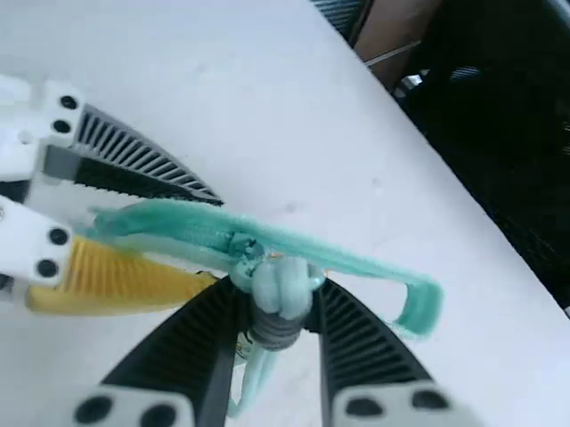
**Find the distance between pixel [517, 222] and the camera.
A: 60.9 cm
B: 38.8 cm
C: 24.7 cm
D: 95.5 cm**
A

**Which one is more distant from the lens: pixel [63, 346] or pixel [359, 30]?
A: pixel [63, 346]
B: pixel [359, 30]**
B

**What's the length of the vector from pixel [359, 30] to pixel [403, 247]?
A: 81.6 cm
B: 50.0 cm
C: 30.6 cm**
A

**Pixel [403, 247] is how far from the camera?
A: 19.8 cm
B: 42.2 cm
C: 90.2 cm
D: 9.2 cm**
B

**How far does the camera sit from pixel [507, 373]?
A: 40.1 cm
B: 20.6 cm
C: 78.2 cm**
A

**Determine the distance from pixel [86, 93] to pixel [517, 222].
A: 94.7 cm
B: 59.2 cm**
B

